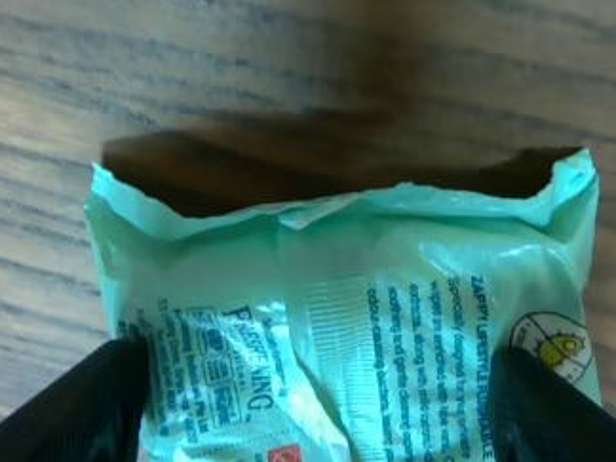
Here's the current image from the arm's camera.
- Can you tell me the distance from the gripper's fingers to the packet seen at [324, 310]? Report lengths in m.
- 0.014 m
